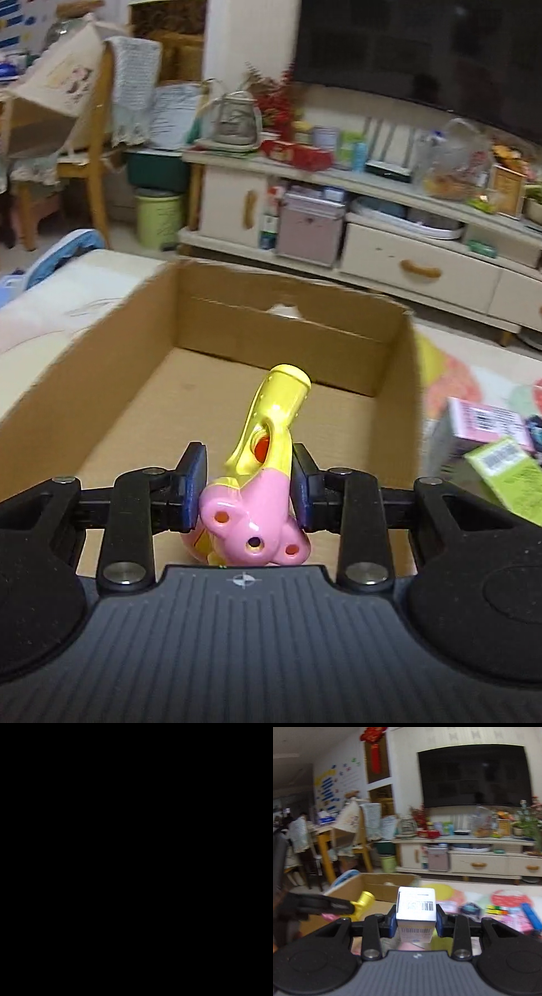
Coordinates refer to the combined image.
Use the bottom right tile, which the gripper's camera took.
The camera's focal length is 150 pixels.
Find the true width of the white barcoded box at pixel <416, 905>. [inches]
Measured across, the white barcoded box at pixel <416, 905> comes to 1.2 inches.
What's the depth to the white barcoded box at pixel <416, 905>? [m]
Measured from the camera, the white barcoded box at pixel <416, 905> is 0.117 metres away.
